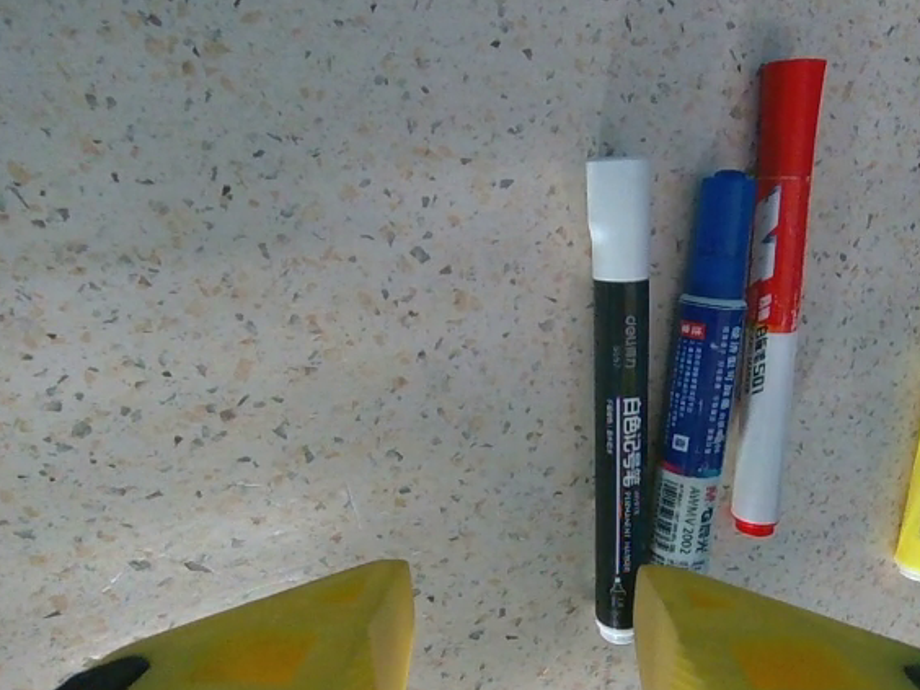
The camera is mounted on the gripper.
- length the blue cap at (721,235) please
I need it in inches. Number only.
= 1.3
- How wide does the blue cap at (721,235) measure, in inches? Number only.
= 0.6
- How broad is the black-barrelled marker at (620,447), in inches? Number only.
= 0.6
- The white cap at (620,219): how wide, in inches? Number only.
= 0.6
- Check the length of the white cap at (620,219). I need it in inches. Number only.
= 1.2
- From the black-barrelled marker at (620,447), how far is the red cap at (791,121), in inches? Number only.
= 4.0
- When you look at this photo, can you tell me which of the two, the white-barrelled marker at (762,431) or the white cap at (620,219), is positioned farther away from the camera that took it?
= white-barrelled marker
